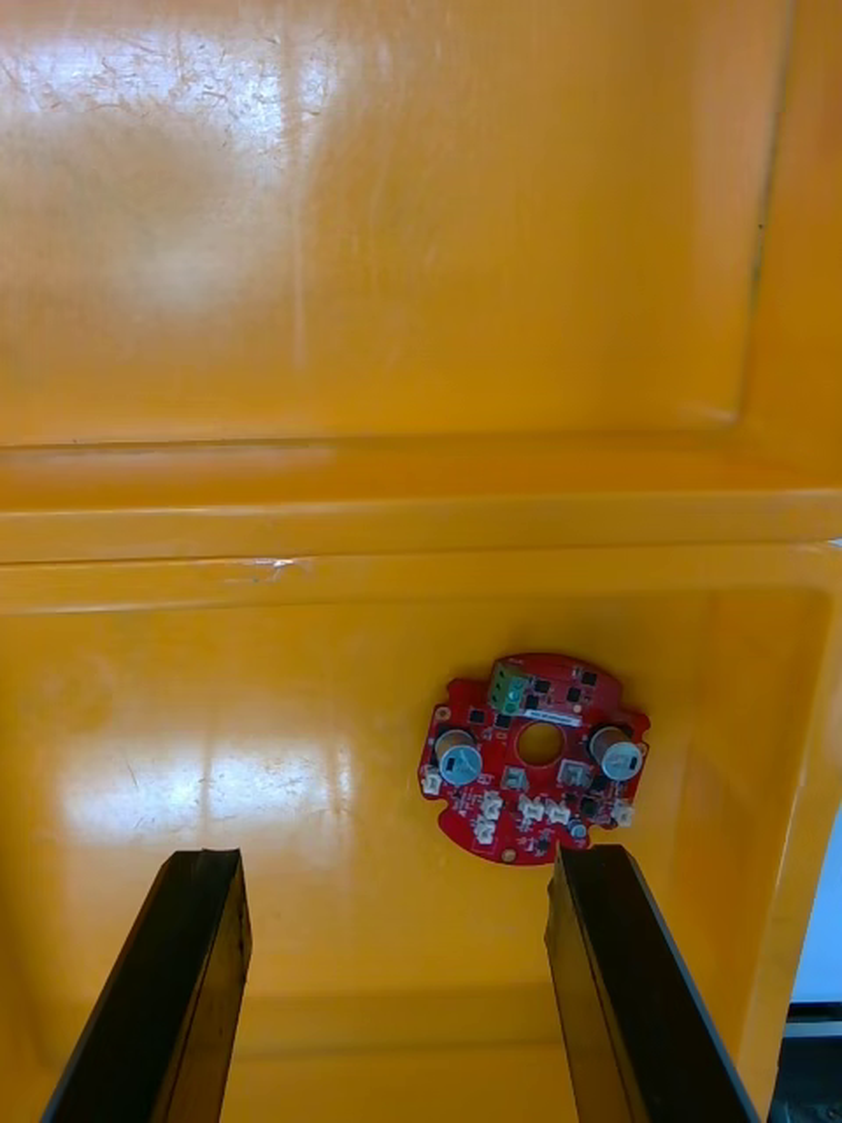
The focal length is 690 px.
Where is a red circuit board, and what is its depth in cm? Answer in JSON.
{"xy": [532, 758], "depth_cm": 28.0}
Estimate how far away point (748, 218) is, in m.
0.223
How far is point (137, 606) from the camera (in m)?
0.190
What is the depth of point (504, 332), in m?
0.232
